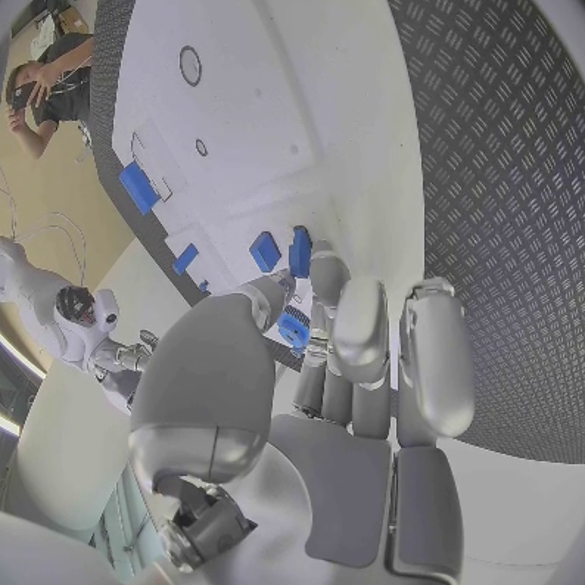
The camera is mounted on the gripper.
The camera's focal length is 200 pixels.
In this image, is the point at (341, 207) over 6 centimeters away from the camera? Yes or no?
yes

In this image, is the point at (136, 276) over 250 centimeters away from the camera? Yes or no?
no

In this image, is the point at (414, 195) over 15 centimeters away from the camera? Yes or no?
no

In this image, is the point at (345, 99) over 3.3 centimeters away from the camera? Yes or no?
yes

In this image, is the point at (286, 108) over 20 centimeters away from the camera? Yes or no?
no

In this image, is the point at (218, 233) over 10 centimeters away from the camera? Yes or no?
yes

